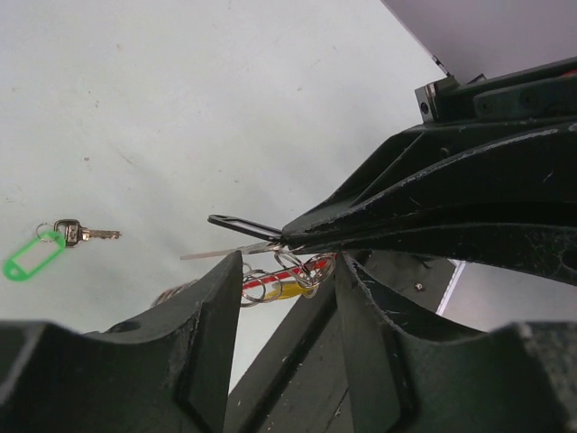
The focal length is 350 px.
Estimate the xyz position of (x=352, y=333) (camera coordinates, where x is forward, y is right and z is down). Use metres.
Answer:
(0.111, 0.019, 0.036)

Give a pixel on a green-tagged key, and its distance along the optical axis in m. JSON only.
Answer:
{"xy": [32, 257], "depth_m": 0.290}

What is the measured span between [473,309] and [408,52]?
41.9 centimetres

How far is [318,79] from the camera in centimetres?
48.0

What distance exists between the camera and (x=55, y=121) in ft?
1.071

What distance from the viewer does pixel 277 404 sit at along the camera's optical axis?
0.340 meters

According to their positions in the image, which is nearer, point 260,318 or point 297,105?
point 260,318

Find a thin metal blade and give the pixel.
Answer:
[226, 253]

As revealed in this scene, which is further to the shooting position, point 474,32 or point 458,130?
point 474,32

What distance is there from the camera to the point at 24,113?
318 millimetres

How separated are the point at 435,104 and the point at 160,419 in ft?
0.542

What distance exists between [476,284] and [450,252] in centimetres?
42.5

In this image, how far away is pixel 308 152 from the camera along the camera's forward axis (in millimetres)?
441

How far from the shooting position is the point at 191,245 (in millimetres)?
349

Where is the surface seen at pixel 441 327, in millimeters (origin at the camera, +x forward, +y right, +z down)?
(74, 32, 23)

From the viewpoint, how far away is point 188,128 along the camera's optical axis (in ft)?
1.250

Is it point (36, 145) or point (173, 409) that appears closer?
point (173, 409)

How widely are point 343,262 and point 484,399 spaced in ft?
0.306

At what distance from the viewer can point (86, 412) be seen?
0.144 feet
